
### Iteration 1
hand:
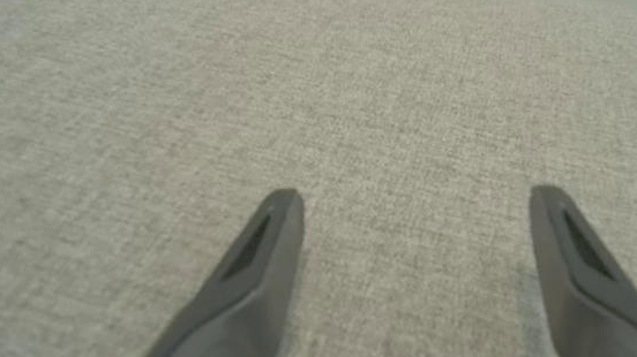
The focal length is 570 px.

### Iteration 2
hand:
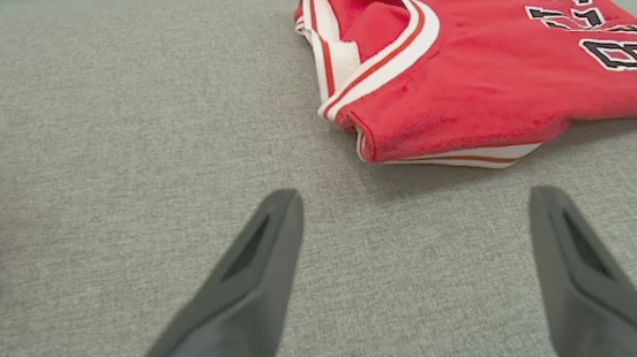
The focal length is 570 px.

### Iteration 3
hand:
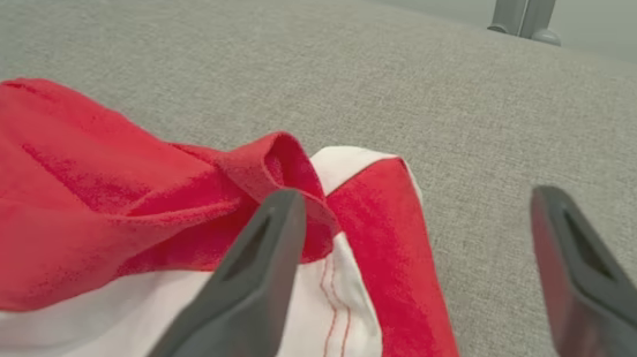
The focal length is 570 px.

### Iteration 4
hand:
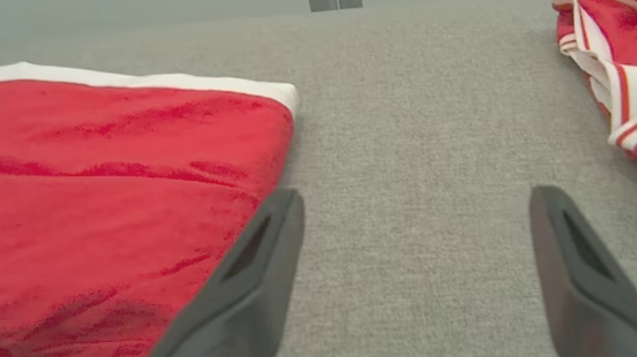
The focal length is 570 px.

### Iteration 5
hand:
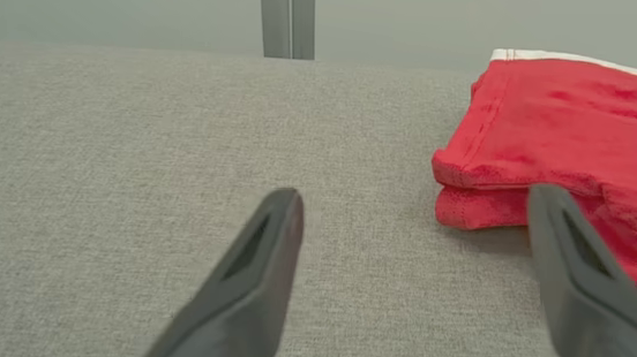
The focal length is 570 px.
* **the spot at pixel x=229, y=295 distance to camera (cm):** 8
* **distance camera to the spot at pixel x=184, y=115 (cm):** 39
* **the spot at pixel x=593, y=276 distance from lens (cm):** 8
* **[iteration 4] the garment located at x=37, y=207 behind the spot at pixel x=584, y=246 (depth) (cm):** 14
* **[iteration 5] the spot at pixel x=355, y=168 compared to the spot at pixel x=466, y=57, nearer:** spot at pixel x=355, y=168
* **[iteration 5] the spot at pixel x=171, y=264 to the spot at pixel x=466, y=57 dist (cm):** 57
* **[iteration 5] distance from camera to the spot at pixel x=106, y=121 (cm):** 38
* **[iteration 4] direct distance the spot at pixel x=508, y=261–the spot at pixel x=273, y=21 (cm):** 28
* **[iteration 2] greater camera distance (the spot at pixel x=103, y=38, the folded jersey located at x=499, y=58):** spot at pixel x=103, y=38
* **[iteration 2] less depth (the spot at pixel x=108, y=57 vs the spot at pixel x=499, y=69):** spot at pixel x=499, y=69
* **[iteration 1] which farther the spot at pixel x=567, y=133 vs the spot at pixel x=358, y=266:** spot at pixel x=567, y=133
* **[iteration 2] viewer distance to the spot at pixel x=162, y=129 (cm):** 29
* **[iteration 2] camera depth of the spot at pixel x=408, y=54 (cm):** 27
